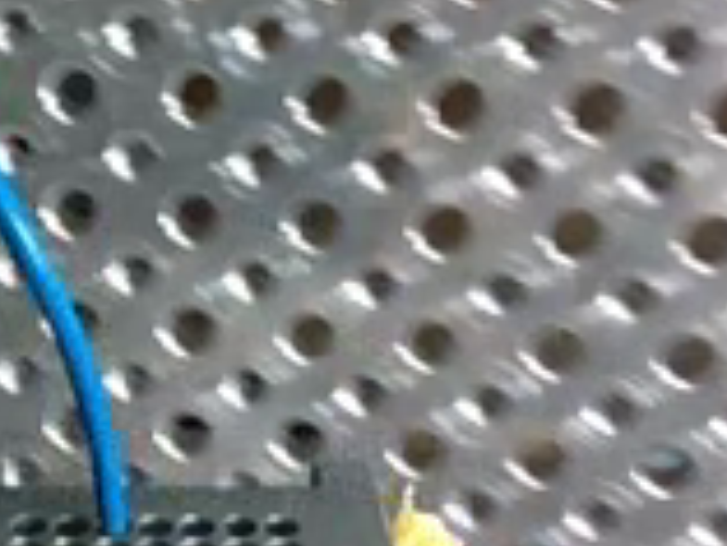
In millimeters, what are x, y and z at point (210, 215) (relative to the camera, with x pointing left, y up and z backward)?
(25, 10, -229)

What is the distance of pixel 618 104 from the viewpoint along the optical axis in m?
0.22

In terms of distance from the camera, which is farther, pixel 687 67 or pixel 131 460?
pixel 131 460

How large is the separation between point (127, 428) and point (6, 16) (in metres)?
0.07

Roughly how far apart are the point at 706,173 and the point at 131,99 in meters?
0.09

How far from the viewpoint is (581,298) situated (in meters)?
0.23

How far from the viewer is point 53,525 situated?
119 millimetres

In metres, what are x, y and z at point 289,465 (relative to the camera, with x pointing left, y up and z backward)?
(0.013, -0.034, -0.243)

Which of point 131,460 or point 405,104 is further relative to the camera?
point 131,460

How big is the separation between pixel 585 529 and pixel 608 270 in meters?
0.05

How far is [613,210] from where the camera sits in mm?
227

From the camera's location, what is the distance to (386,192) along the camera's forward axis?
0.23 m

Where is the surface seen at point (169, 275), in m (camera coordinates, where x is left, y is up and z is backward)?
(0.032, 0.000, -0.231)

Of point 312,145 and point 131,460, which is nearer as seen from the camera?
point 312,145

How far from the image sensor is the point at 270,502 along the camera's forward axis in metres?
0.12

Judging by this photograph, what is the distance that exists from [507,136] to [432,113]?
0.039ft

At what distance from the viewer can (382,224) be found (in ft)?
0.75

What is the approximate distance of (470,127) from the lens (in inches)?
8.77

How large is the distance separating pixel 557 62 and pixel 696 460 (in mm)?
71

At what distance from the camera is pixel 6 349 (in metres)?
0.23
